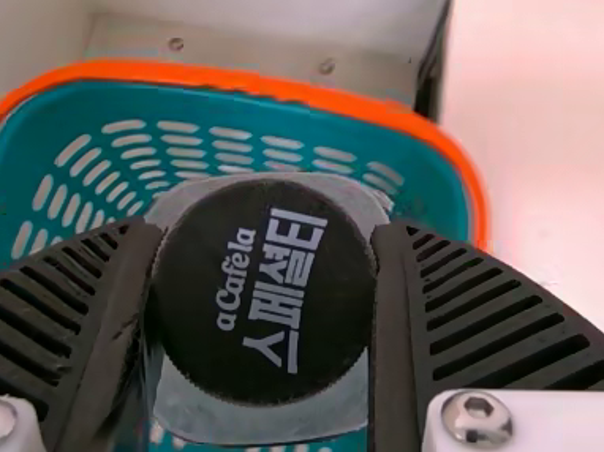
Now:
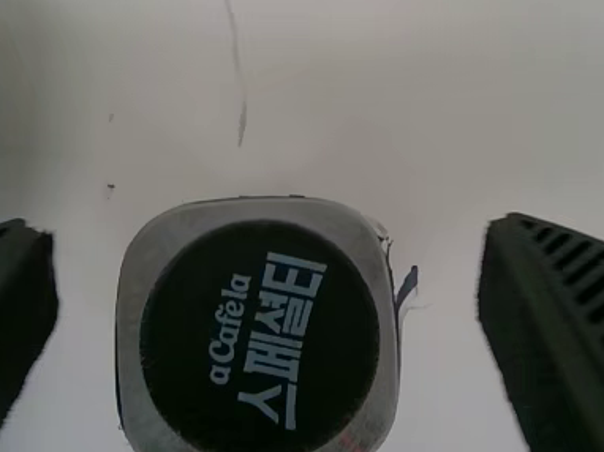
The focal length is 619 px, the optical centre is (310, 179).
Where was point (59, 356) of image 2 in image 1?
hidden
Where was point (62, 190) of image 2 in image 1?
hidden
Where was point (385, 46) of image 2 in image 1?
out of view
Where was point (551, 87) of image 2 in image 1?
out of view
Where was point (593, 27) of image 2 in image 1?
out of view
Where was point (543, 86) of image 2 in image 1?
out of view
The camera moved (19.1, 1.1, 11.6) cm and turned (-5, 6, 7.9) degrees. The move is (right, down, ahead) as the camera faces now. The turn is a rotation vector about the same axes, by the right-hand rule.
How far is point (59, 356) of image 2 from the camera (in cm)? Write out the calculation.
Match in image 1: hidden, so can't triangulate
Depth by eye ≈ 25.1 cm
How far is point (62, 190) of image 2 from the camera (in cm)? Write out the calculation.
Match in image 1: hidden, so can't triangulate
Depth by eye ≈ 26.6 cm
